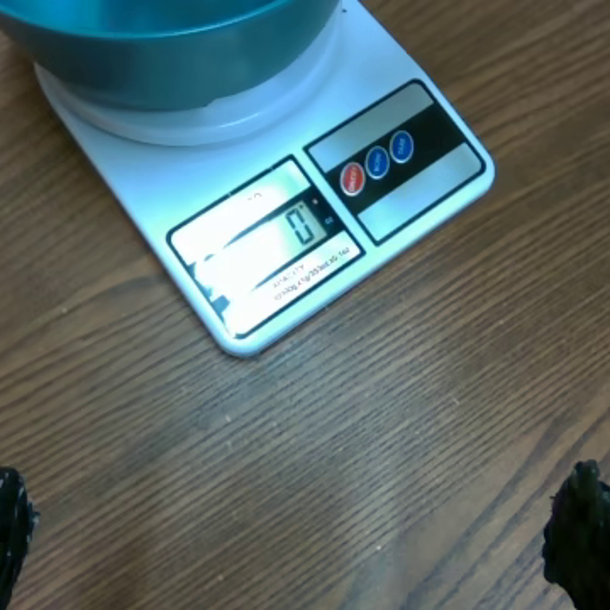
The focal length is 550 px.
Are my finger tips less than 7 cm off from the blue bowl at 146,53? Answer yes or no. no
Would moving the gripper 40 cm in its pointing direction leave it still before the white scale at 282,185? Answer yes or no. no
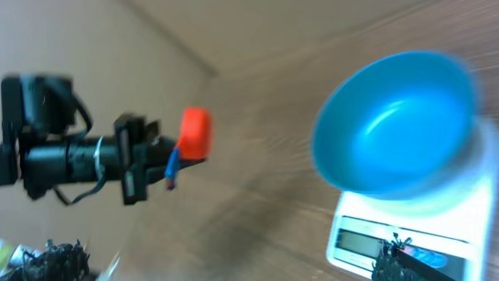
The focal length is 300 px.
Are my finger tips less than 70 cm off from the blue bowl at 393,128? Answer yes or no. yes
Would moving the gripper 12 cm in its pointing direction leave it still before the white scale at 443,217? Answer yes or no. yes
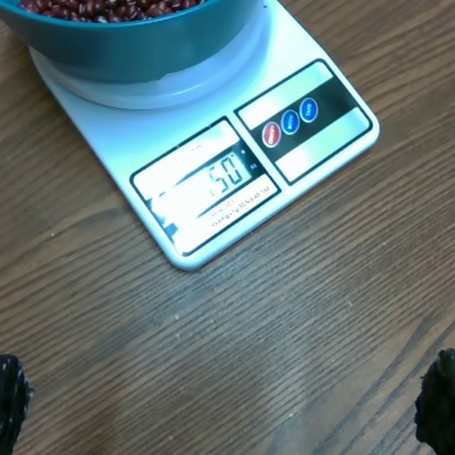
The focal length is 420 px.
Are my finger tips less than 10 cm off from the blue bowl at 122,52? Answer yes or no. no
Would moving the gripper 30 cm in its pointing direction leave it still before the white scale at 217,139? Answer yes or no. no
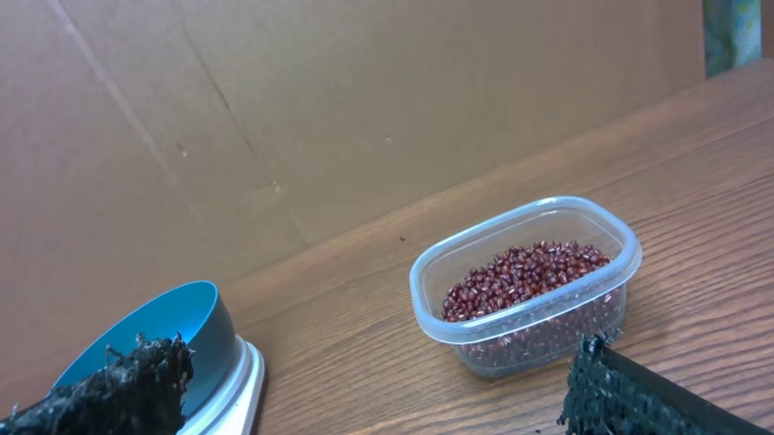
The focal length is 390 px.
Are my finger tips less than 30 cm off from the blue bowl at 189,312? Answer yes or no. no
